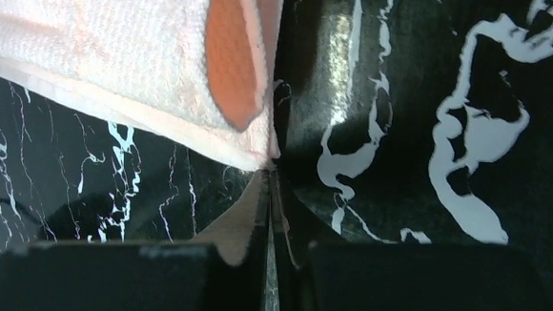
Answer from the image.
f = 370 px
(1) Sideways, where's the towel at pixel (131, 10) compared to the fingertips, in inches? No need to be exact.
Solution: Left: 2 in
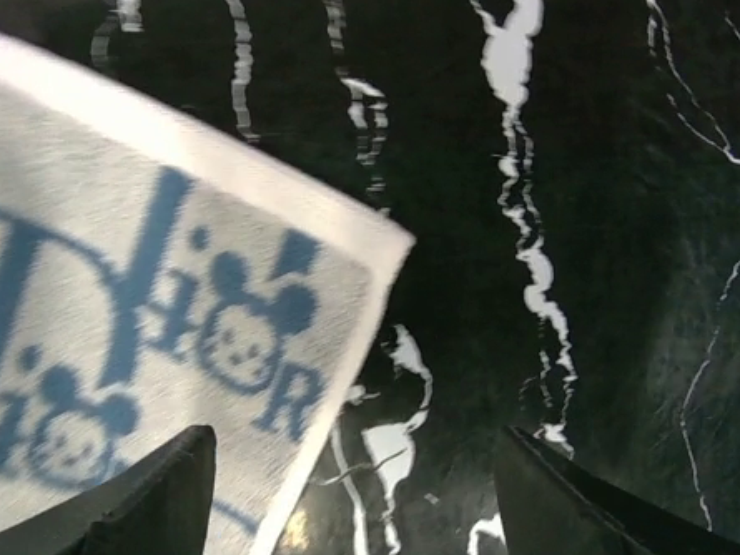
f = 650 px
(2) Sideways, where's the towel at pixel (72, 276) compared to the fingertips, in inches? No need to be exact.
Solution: Left: 3 in
